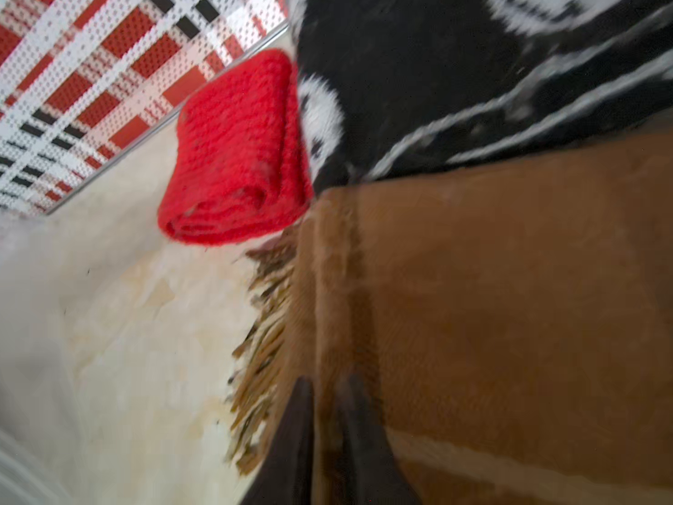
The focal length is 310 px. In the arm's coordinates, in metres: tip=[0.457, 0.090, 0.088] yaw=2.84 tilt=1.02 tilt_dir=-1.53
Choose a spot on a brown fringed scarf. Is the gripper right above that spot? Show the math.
Brown fringed scarf: pixel (545, 267)
Where the gripper would land: (328, 402)
Offset right in the picture ~ 0.069 m
Offset up in the picture ~ 0.037 m
Picture right, in the arm's axes = (cos(yaw), sin(yaw)) = (cos(2.84), sin(2.84)) = (-0.955, 0.297)
Picture up, in the arm's axes = (-sin(yaw), cos(yaw)) = (-0.297, -0.955)
Move = offset right * picture right + offset up * picture up = 0.069 * (-0.955, 0.297) + 0.037 * (-0.297, -0.955) = (-0.077, -0.015) m
New position = tip + move = (0.457, 0.090) + (-0.077, -0.015) = (0.380, 0.075) m
Distance to move = sqrt((-0.077)**2 + (-0.015)**2) = 0.078 m
Lined up (within 0.02 m)? 0.078 >= 0.02, so no
